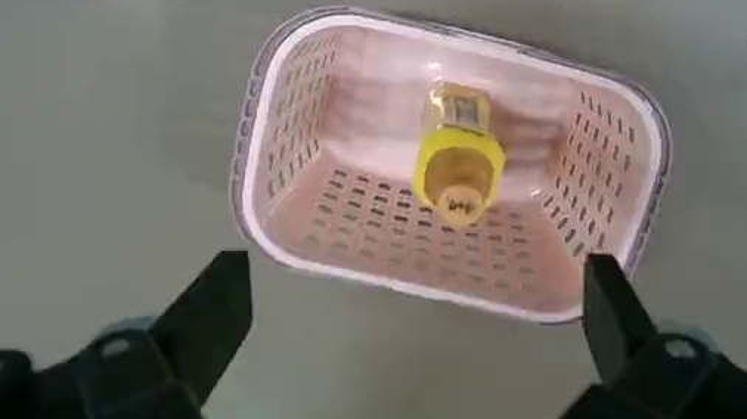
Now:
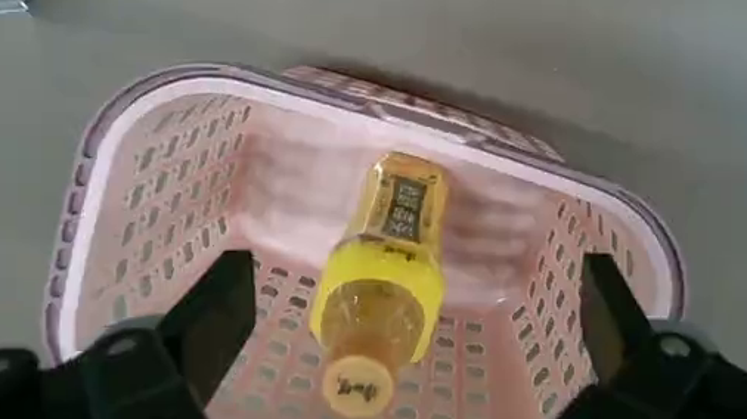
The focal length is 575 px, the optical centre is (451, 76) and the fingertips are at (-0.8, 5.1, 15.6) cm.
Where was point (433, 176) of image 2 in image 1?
[478, 96]
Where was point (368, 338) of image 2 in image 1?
[463, 175]
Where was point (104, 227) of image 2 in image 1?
[268, 125]
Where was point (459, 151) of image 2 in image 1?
[509, 55]
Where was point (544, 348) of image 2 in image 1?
[571, 218]
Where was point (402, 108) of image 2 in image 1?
[466, 32]
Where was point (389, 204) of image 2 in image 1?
[454, 108]
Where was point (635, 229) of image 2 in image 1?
[636, 106]
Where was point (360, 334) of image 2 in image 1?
[458, 174]
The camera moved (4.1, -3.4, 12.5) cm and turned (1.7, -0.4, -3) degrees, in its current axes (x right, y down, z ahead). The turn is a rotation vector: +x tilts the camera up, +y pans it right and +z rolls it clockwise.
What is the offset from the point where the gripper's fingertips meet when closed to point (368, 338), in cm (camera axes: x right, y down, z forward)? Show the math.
Same point in image 1: (463, 175)
Lens distortion: small
Corrected for the turn = (463, 175) rotated by (-1.7, 0.4, 3) degrees = (461, 193)
Disparity in y = 193 - 338 = -145 px
Pixels from centre = 193 - 76 = 117 px
Depth = (focal length * move down - pixels from centre * move ahead) / disparity = (575 * (-3.4) - 117 * 12.5) / (-145) = (-1955 - 1462.5) / (-145) = -3417.5 / (-145) = 23.6 cm
Right of the camera = (x - centre x) * depth / focal length = (368 - 451) * 23.6 / 575 = -3.4 cm
Down from the camera = (y - centre y) * depth / focal length = (338 - 76) * 23.6 / 575 = 10.8 cm
From the fingertips = (right, down, depth) - fingertips = (-3.4, 10.8, 23.6) - (-0.8, 5.1, 15.6) = (-2.6, 5.7, 8.0) cm
Between the fingers? no
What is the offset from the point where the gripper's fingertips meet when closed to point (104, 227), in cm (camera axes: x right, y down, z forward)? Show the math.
Same point in image 1: (268, 125)
Lens distortion: small
Corrected for the turn = (268, 125) rotated by (-1.7, 0.4, 3) degrees = (269, 133)
Disparity in x = 269 - 104 = 165 px
Pixels from centre = 269 - 451 = -182 px
Depth = (focal length * move right - pixels from centre * move ahead) / disparity = (575 * 4.1 - (-182) * 12.5) / 165 = (2357.5 - (-2275)) / 165 = 4632.5 / 165 = 28.1 cm
Right of the camera ~ -17.2 cm
Down from the camera ~ 7.5 cm
From the fingertips = (right, down, depth) - fingertips = (-17.2, 7.5, 28.1) - (-0.8, 5.1, 15.6) = (-16.4, 2.4, 12.5) cm
Between the fingers? no
